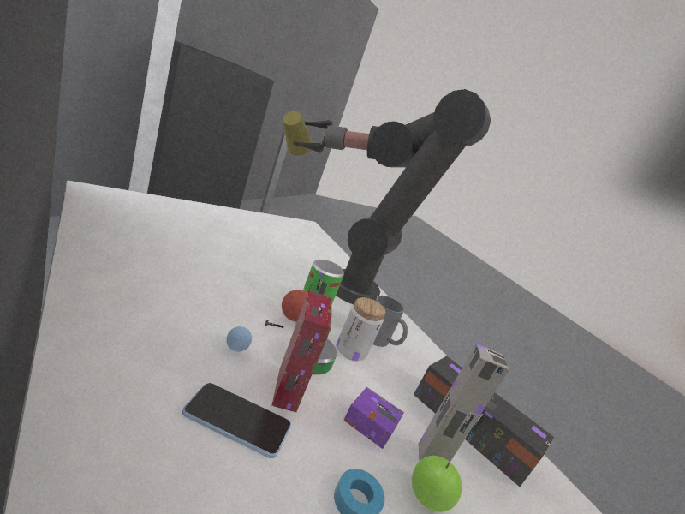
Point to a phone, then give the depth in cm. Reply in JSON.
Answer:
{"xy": [238, 420], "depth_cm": 53.9}

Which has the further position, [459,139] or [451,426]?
[459,139]

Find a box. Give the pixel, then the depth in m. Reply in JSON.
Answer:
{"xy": [493, 427], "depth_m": 0.645}

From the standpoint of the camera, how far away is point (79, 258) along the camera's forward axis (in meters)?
0.76

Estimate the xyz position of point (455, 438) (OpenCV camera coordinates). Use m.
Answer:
(0.165, 0.266, 0.572)

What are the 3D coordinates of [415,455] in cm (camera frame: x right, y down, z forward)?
(11.4, 30.9, 60.7)

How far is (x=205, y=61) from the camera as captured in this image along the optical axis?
7.062 ft

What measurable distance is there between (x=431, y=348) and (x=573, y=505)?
1.264ft

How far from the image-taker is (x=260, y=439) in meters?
0.52

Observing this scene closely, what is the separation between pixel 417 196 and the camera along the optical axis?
0.90m

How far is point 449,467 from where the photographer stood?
524mm

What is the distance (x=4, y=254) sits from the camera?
1.441 feet

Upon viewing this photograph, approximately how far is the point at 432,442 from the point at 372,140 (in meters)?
0.67

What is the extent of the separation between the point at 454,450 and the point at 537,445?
148 millimetres

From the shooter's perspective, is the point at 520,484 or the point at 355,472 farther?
the point at 520,484

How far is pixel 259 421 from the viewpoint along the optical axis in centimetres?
54.8

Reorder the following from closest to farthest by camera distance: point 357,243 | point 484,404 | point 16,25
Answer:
point 16,25, point 484,404, point 357,243

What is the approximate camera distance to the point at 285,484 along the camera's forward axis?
1.598 feet

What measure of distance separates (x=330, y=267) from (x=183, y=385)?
395 mm
